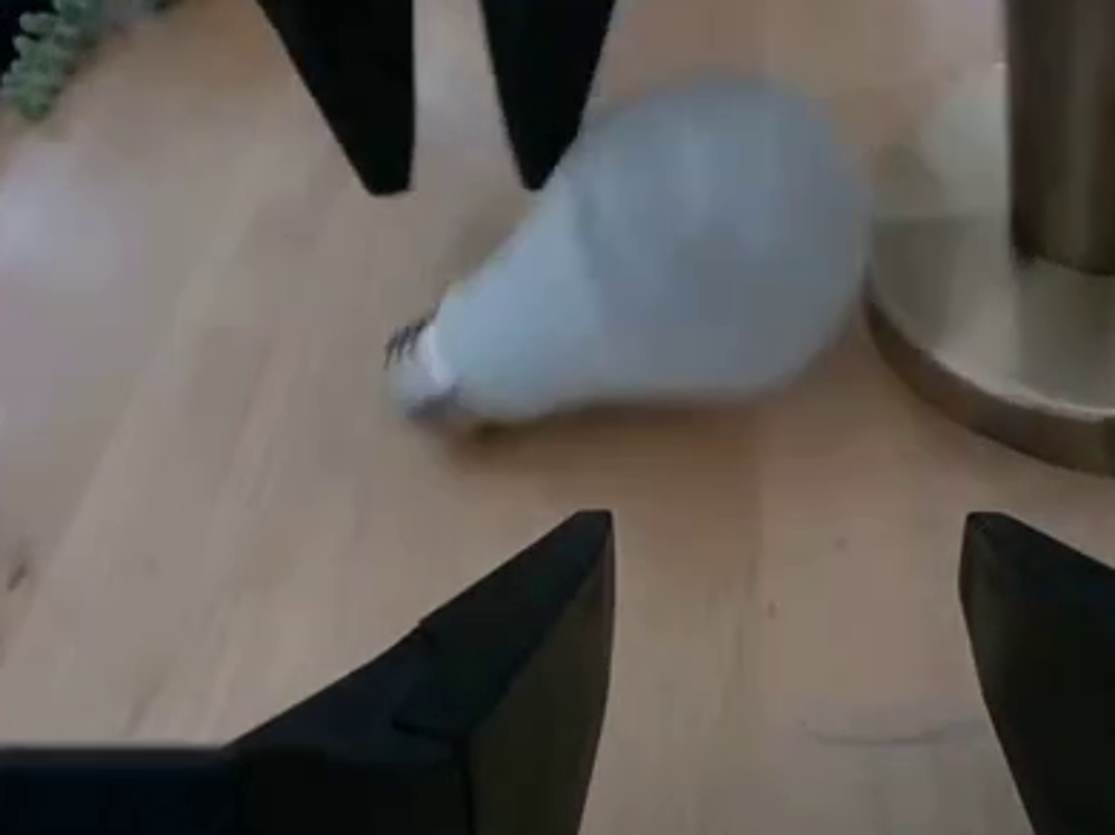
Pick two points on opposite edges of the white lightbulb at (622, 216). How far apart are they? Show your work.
True span ~ 5.6 cm
Edges: (610, 100), (641, 401)
Span in the image = sqrt((641 - 610)**2 + (401 - 100)**2) = 303 px
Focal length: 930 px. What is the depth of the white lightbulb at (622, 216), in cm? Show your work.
Distance from the camera = focal length * true span / span in the image = 930 * 5.6 / 303 = 17.2 cm
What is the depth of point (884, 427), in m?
0.174
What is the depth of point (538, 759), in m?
0.075
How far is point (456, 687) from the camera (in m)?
0.065
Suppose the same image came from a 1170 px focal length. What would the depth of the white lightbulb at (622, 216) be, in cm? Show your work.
Distance from the camera = focal length * true span / span in the image = 1170 * 5.6 / 303 = 21.6 cm
